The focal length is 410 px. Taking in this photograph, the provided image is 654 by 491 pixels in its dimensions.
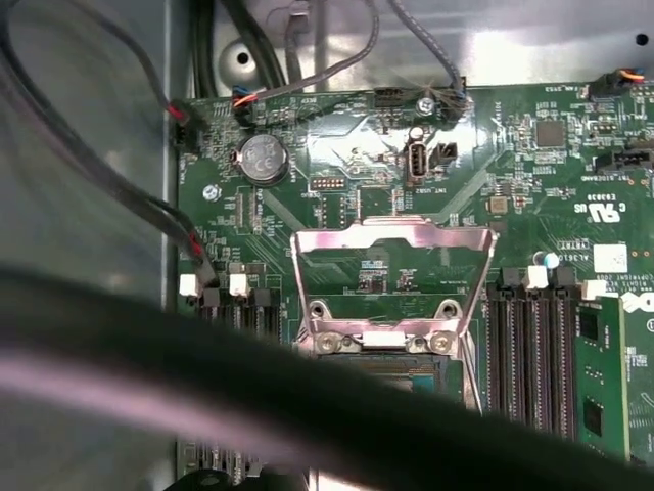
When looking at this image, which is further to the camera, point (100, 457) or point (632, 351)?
point (632, 351)

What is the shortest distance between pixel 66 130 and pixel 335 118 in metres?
0.109

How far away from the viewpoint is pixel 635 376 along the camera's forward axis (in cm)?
16.3

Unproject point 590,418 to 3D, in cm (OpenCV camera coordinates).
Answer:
(9.8, 6.3, 14.9)

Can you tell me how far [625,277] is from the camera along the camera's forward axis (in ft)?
0.542

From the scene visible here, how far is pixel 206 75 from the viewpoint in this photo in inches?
7.82

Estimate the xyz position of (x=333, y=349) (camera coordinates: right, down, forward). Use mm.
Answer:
(2, 40, 166)

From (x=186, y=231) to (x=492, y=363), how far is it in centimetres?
13.1

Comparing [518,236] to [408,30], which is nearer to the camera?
[518,236]

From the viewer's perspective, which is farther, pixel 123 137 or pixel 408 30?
pixel 408 30

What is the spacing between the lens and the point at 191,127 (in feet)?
0.554

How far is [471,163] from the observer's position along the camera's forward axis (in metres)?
0.172

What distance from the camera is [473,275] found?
170mm

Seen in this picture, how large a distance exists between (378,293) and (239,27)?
5.73 inches

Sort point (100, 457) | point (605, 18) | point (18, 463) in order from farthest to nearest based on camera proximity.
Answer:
point (605, 18)
point (100, 457)
point (18, 463)

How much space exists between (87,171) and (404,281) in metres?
0.122

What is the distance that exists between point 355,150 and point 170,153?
0.082 m

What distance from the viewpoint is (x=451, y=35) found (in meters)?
0.190

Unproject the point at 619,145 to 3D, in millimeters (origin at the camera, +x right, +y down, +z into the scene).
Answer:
(123, -44, 168)

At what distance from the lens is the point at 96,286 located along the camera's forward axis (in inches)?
4.91

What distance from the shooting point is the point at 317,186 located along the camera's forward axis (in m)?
0.177

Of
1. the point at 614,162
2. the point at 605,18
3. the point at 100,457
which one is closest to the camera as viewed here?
the point at 100,457

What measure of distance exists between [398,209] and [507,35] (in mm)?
101
